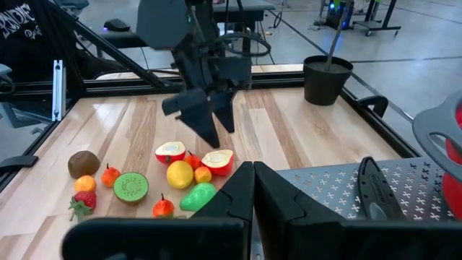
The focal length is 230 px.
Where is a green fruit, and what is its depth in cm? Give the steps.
Position in the image: (201, 194)
Endpoints: (185, 210), (211, 184)
Size in the image = √((211 - 185)² + (210 - 184)²) = 37 px
True size ≈ 5.5 cm
Depth = focal length × true size / size in the image = 230 × 5.5 / 37 = 34.2 cm
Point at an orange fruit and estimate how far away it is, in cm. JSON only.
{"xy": [85, 183], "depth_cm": 36.9}
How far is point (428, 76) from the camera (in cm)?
288.6
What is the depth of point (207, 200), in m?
0.356
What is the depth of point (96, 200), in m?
0.375
